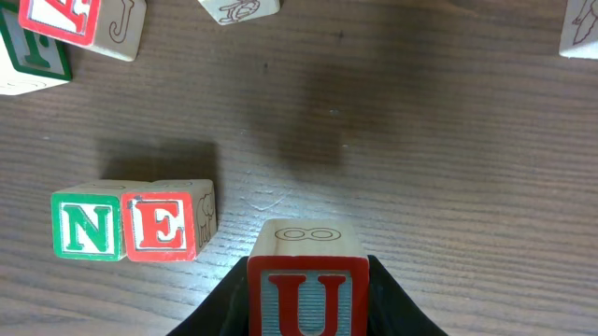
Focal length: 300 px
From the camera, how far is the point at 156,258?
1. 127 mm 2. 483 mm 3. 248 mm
1.
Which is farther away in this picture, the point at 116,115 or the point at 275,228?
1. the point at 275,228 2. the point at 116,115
2.
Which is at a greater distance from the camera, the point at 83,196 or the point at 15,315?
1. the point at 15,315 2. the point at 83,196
1.
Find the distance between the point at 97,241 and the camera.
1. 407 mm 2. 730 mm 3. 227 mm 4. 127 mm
4.
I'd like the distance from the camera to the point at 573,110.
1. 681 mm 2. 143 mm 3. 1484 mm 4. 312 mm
2.
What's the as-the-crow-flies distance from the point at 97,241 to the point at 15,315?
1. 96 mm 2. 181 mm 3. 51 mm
1.
